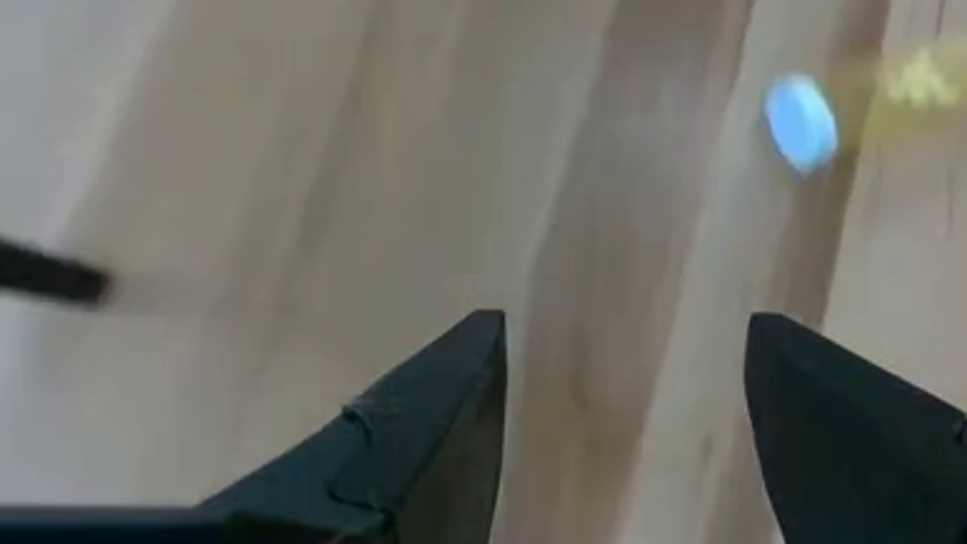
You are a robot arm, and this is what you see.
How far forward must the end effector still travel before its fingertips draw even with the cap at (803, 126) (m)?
0.135
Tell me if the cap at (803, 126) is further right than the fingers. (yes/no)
Yes
